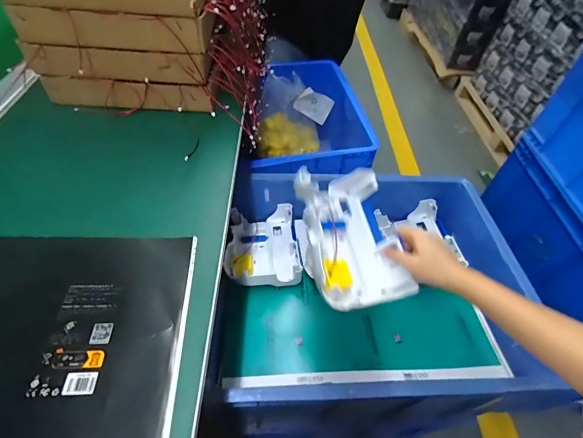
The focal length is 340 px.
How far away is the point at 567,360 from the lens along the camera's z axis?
33.6cm

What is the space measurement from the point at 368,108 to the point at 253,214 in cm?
142.2

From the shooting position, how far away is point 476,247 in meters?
0.668

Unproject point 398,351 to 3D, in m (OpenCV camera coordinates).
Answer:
(0.187, 0.232, 0.597)

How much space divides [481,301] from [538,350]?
0.219ft

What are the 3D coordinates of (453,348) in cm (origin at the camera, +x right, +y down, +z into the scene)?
(28.5, 22.8, 60.4)

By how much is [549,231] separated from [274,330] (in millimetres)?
666

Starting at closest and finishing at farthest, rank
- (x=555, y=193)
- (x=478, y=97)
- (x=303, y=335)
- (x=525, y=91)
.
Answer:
(x=303, y=335) < (x=555, y=193) < (x=525, y=91) < (x=478, y=97)

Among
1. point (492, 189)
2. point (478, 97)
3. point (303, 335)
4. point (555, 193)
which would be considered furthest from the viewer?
point (478, 97)

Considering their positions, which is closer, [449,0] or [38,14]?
[38,14]

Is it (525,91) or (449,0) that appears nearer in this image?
(525,91)

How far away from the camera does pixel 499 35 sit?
1.703 meters

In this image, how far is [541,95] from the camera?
1.444 metres

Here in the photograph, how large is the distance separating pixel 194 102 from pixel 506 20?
183.4cm

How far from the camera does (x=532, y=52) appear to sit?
1508 millimetres

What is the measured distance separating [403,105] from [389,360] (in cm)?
159.3

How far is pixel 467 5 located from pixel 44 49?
2118 millimetres

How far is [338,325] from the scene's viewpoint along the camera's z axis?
617mm

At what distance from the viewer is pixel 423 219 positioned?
0.770 m

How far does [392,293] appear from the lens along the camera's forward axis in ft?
1.491

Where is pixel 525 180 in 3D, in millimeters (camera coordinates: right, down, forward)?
(582, -96, 857)

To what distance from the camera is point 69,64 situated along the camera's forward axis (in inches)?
17.96

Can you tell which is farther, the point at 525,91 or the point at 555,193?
the point at 525,91
